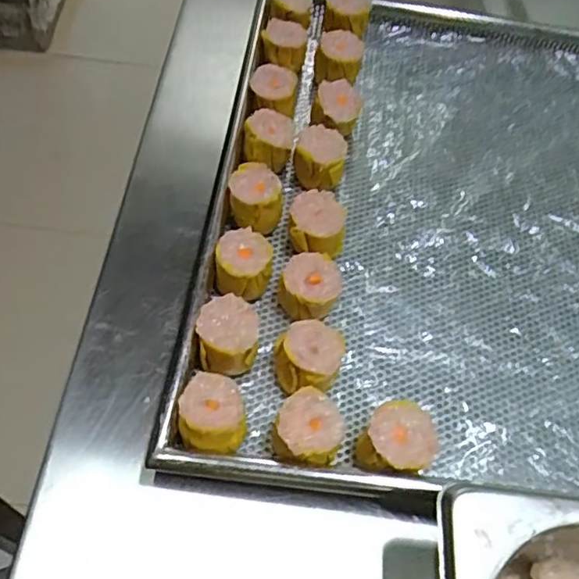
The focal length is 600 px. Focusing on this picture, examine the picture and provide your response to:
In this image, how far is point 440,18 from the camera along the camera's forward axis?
1.729 feet

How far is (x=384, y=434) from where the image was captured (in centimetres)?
29.8

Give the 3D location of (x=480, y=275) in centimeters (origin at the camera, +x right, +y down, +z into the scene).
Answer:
(12.8, -0.9, 40.4)

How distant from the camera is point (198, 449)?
0.301 metres

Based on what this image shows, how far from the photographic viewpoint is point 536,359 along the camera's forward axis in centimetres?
37.2

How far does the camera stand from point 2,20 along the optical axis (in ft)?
6.316

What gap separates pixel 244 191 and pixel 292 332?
0.350 ft

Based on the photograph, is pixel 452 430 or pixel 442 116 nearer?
pixel 452 430

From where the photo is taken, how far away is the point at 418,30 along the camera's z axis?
52.8cm

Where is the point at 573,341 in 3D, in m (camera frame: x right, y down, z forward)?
(0.181, 0.033, 0.384)

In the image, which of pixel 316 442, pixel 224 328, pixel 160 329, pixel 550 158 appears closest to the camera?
pixel 316 442

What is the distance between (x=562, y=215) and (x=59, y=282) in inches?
60.97

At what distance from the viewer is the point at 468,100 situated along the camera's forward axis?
491mm

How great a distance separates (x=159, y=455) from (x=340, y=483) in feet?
0.297

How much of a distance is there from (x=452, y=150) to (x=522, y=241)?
0.291ft

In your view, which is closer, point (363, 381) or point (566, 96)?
point (363, 381)

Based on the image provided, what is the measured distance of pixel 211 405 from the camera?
30.4 cm

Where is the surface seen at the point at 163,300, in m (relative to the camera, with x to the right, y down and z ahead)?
(-0.078, 0.007, 0.371)

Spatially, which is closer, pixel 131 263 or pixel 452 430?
pixel 452 430

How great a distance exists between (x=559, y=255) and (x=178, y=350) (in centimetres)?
27.1

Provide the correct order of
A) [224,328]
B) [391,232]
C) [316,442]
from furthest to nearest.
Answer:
1. [391,232]
2. [224,328]
3. [316,442]

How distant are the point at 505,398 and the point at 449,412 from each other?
0.121ft

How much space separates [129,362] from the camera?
0.348 m
